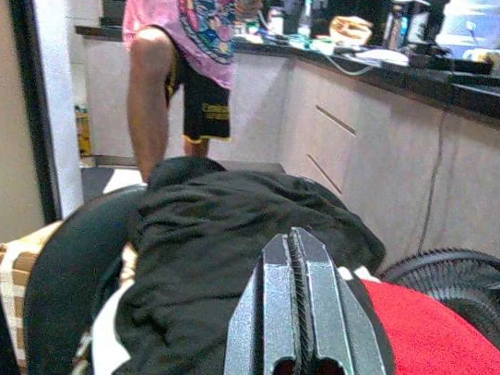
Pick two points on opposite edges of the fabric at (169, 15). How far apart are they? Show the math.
Real span ≈ 30.6 cm
Edge pixels: (126, 5), (232, 30)
Apparent span = √((232 - 126)² + (30 - 5)²) = 109 px
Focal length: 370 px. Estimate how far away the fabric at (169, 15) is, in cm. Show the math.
Depth = focal length × real span / apparent span = 370 × 30.6 / 109 = 103.9 cm
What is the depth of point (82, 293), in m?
0.358
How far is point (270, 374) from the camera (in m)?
0.065
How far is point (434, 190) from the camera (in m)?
0.832
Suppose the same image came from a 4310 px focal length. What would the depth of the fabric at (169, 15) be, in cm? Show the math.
Depth = focal length × real span / apparent span = 4310 × 30.6 / 109 = 1210.0 cm
